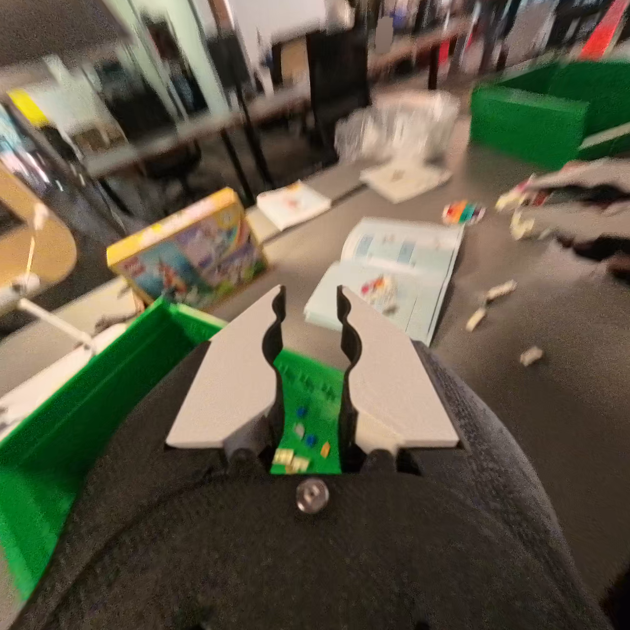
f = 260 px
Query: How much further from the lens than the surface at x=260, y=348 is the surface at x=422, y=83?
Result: The surface at x=422, y=83 sits deeper in the scene than the surface at x=260, y=348, by 148.7 inches.
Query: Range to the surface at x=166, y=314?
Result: From the viewpoint of this photo, the surface at x=166, y=314 is 13.1 inches away.
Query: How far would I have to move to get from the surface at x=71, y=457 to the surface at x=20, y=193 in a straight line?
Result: The direct distance between the surface at x=71, y=457 and the surface at x=20, y=193 works out to 11.5 inches.
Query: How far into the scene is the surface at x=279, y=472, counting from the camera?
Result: The range from the camera to the surface at x=279, y=472 is 10.3 inches.
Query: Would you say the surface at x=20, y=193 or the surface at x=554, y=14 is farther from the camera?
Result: Comparing the surface at x=20, y=193 with the surface at x=554, y=14, the object at greater depth is the surface at x=554, y=14.
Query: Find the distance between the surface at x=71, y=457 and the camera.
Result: The surface at x=71, y=457 is at a depth of 11.1 inches.
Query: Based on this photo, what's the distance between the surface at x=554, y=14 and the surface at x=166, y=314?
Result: The distance from the surface at x=554, y=14 to the surface at x=166, y=314 is 203.6 inches.
